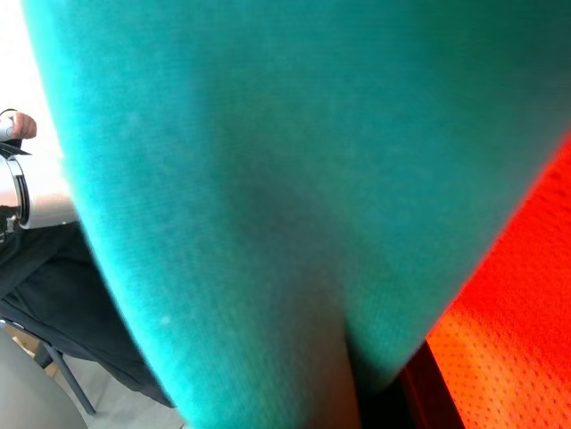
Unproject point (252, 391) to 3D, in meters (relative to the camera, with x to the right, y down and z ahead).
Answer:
(-0.004, 0.027, 0.054)

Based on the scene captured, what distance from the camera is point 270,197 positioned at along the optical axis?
0.174 feet

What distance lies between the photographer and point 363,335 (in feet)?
0.20

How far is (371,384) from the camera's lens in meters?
0.06

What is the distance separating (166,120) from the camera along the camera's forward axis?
4.9 cm

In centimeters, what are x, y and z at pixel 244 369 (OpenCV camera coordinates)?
(-0.5, 2.4, 5.3)

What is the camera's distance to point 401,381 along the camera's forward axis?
0.06 metres

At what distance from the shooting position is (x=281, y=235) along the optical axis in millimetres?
54

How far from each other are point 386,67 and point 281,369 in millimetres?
49

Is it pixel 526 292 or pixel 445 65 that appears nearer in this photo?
pixel 445 65

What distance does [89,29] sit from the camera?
0.146ft

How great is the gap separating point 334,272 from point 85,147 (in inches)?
1.63

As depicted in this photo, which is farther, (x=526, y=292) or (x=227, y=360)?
(x=526, y=292)

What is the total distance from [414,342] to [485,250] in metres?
0.02

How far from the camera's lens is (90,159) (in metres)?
0.05

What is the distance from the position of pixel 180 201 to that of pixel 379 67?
0.04 m

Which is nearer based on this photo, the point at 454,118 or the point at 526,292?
the point at 454,118

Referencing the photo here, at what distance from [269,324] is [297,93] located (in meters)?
0.04

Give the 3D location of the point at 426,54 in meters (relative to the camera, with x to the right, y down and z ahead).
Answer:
(0.022, -0.024, 0.052)

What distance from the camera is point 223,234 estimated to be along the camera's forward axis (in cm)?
5.1

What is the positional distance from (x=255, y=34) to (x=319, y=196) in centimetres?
2.5
